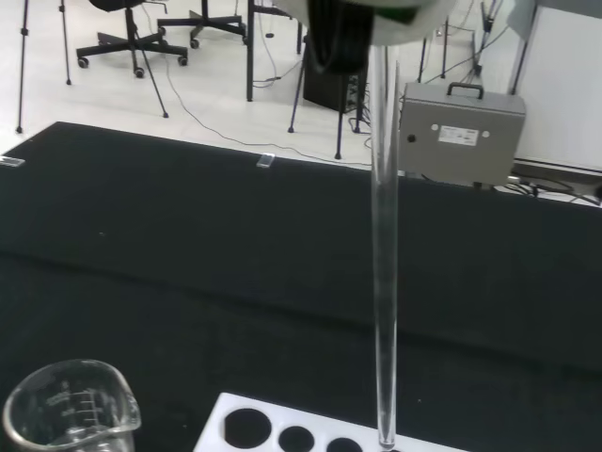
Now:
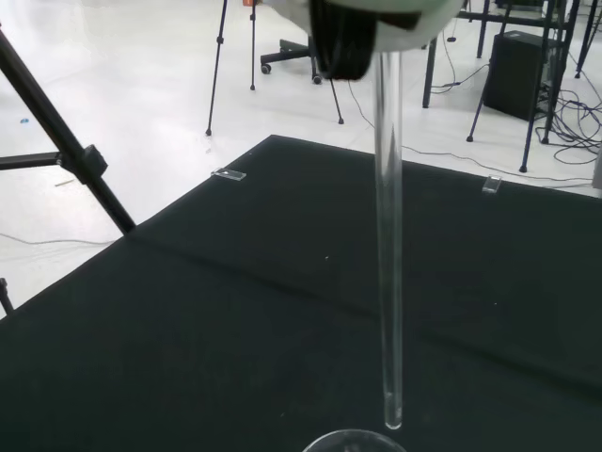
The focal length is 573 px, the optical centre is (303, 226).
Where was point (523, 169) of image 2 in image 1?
[338, 157]
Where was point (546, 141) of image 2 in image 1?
[357, 130]
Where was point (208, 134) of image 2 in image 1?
[19, 131]
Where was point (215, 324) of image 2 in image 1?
out of view
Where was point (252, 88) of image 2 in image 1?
[68, 82]
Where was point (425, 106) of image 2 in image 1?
[249, 100]
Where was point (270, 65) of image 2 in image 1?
[87, 58]
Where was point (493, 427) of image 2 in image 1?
[238, 357]
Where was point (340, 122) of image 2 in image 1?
[165, 116]
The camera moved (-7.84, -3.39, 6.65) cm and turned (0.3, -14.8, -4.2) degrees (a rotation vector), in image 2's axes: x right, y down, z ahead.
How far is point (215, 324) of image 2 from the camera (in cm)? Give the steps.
Match in image 1: out of view, so can't triangulate
Depth by eye ≈ 54.1 cm
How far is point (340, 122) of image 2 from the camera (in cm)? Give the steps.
Match in image 1: (165, 116)
Lens distortion: small
Corrected for the turn = (165, 116) rotated by (-0.3, 14.8, 4.2) degrees = (324, 118)
Parallax in x = 324 − 340 = -16 px
Pixels from centre = 324 − 303 = 21 px
Depth = (focal length × move right − pixels from centre × move ahead) / parallax = (573 × (-7.84) − 21 × 6.65) / (-16) = (-4492.32 − 139.65) / (-16) = -4631.97 / (-16) = 289.5 cm
